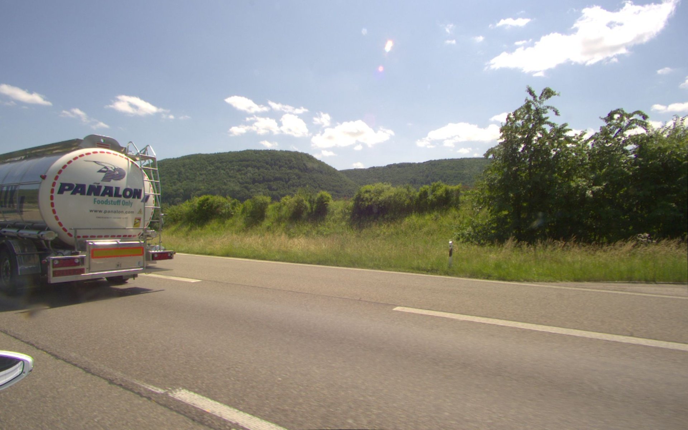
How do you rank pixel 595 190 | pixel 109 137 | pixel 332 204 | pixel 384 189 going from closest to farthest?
pixel 109 137 → pixel 595 190 → pixel 384 189 → pixel 332 204

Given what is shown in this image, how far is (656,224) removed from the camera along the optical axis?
1546cm

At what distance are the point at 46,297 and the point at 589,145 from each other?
21.4m

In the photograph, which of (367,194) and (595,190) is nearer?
(595,190)

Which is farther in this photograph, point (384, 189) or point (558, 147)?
point (384, 189)

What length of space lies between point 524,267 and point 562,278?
117cm

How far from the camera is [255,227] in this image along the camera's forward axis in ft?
124

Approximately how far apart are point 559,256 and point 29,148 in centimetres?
1648

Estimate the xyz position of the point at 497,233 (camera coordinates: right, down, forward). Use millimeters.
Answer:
(7904, 605, 18150)

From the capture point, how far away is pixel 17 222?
8.26 meters

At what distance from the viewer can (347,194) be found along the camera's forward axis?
34.8m

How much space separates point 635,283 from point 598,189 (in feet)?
21.1

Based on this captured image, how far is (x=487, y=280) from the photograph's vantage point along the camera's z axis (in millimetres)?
10558

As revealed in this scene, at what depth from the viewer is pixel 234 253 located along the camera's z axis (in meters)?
17.8

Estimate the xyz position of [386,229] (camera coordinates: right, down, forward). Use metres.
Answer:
(3.48, 0.65, 29.10)

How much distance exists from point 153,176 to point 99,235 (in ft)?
5.71

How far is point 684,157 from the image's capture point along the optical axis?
13936 millimetres

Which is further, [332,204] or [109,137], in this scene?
[332,204]

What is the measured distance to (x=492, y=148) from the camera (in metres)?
18.2

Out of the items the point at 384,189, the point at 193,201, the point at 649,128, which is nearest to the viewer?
the point at 649,128

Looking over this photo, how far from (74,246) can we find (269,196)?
3389 cm

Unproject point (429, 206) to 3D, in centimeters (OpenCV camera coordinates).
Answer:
(727, -120, 3025)

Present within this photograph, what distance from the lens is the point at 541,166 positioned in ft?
58.8
